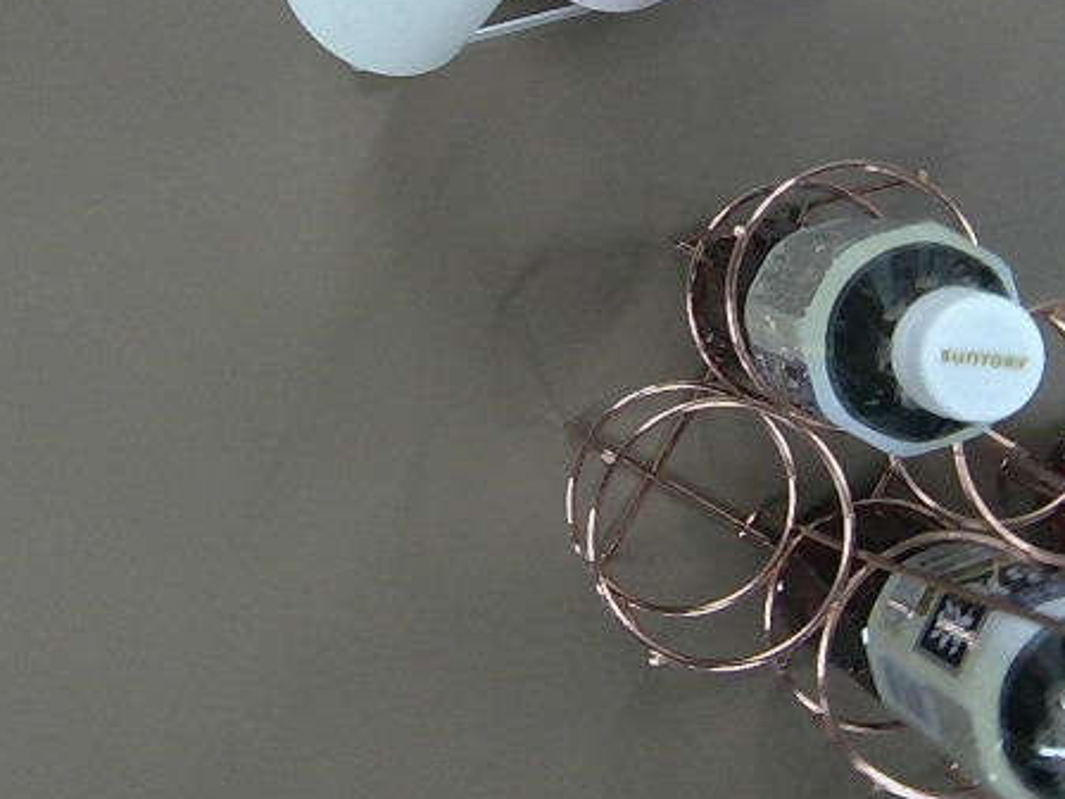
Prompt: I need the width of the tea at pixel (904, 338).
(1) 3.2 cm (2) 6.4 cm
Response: 2

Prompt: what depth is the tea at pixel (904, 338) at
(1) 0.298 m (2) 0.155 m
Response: 1

